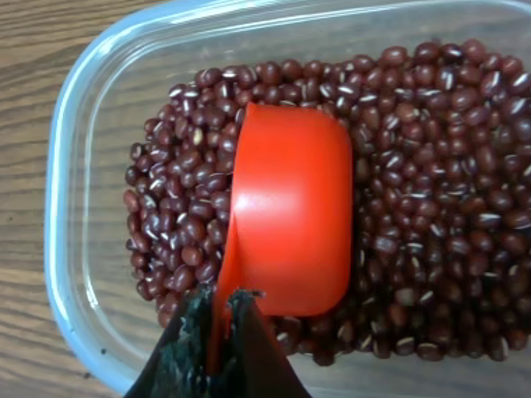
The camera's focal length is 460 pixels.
The real-world width of the scoop is close to 3 cm.
The estimated depth of the bowl at pixel (514,0) from the camera is 11 cm.
The overall length of the scoop works out to 6 cm.
The estimated depth of the scoop from the camera is 11 cm.
